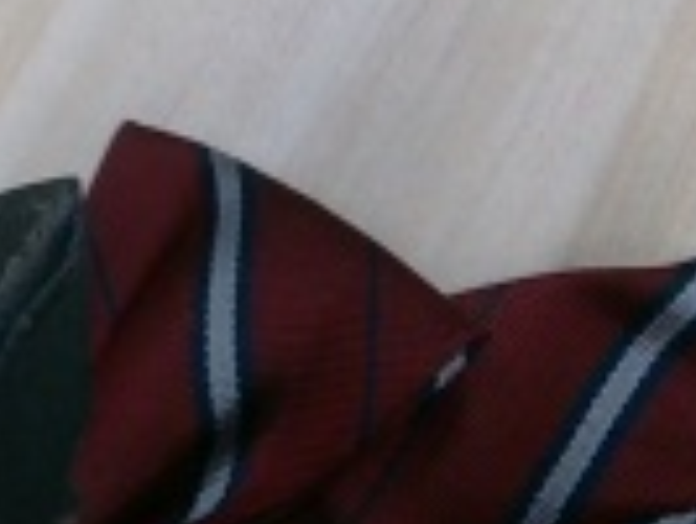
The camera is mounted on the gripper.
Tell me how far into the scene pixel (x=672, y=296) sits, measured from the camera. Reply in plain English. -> Its depth is about 0.139 m.
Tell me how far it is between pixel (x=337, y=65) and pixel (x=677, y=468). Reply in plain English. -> Somewhere around 0.069 m.
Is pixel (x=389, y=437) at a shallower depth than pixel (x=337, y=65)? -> Yes.
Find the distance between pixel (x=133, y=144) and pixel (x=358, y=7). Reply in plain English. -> Somewhere around 0.037 m.
